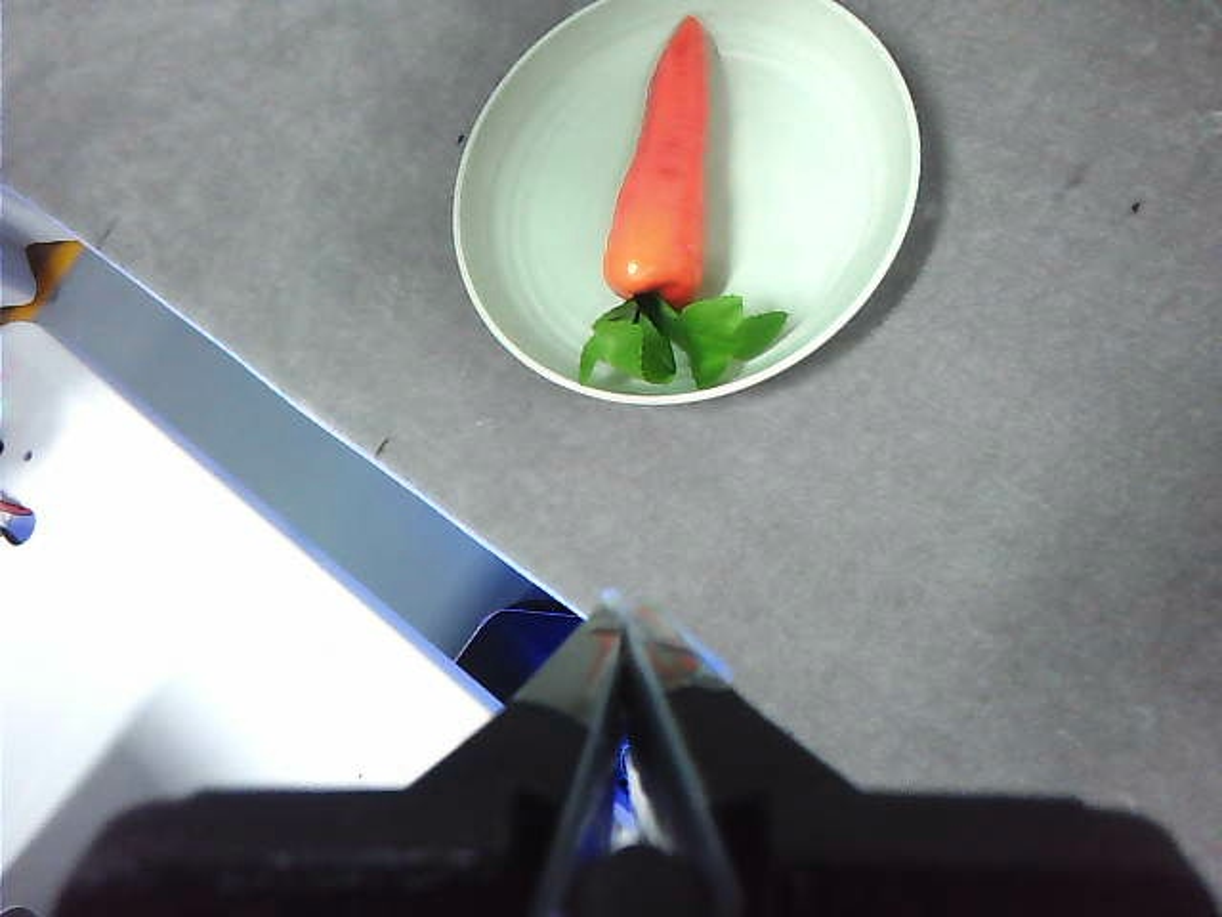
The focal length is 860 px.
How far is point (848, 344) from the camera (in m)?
0.354
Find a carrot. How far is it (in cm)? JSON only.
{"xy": [655, 243], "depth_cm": 34.5}
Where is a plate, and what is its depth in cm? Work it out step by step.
Location: (812, 167)
Opposite edges: (455, 201), (913, 201)
Size in pixels = 913 - 455 = 458 px
Actual size ≈ 19.7 cm
Depth = focal length * actual size / size in pixels = 860 * 19.7 / 458 = 37.0 cm
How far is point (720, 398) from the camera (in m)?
0.362
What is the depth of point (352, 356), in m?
0.413
